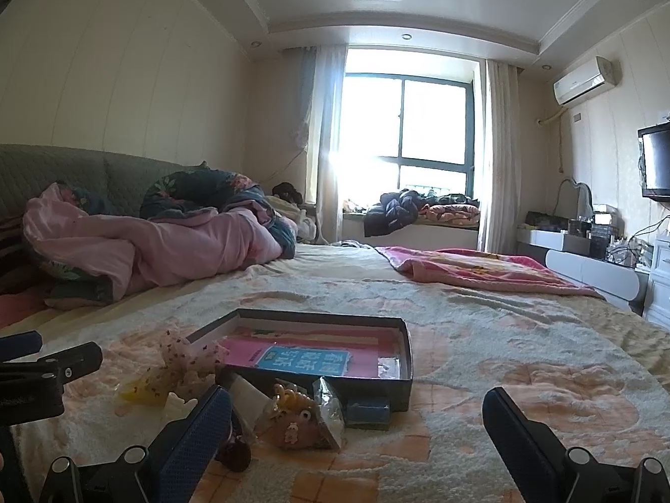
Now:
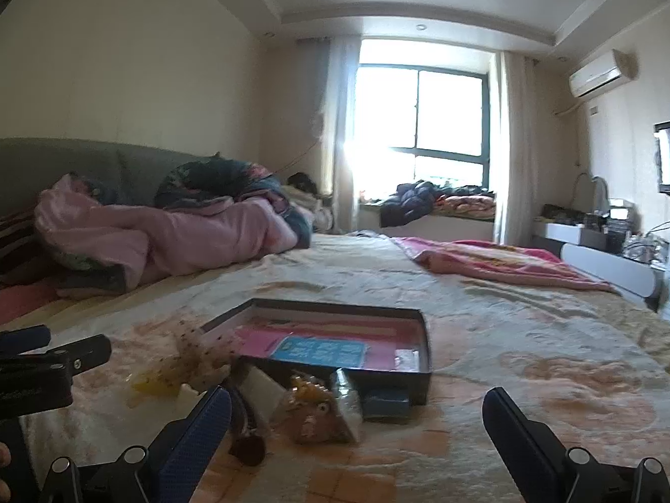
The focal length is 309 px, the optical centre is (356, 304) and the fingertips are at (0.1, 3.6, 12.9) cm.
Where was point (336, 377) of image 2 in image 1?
[318, 385]
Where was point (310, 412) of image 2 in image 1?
[293, 420]
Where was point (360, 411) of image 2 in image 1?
[341, 418]
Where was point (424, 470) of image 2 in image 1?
[405, 474]
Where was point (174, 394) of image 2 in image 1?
[161, 403]
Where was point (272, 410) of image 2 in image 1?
[256, 418]
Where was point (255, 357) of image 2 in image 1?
[239, 367]
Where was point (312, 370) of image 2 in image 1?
[295, 379]
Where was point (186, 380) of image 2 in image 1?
[173, 389]
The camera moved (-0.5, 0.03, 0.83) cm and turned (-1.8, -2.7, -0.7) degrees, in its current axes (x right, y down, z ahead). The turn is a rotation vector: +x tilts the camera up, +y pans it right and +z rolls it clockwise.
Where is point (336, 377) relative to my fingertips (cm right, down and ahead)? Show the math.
Same point in image 1: (318, 385)
Lens distortion: small
Corrected for the turn = (318, 385) rotated by (1.8, 2.7, 0.7) degrees = (332, 374)
Disparity in x = 332 - 336 = -4 px, too small to triangulate
Estimated depth ≈ 27.3 cm
Right of the camera ≈ -1.9 cm
Down from the camera ≈ 6.6 cm
Offset = (right, down, depth) - fingertips = (-1.9, 6.6, 27.3) - (0.1, 3.6, 12.9) = (-2.0, 3.0, 14.4) cm
Would the fingertips close on that exact spot? no
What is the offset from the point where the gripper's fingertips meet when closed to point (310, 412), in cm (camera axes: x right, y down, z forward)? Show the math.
Same point in image 1: (293, 420)
Lens distortion: small
Corrected for the turn = (293, 420) rotated by (1.8, 2.7, 0.7) degrees = (307, 407)
Disparity in y = 407 - 412 = -5 px, too small to triangulate
Estimated depth ≈ 24.2 cm
Right of the camera ≈ -3.8 cm
Down from the camera ≈ 8.9 cm
Offset = (right, down, depth) - fingertips = (-3.8, 8.9, 24.2) - (0.1, 3.6, 12.9) = (-3.9, 5.3, 11.3) cm
Would the fingertips close on that exact spot? no
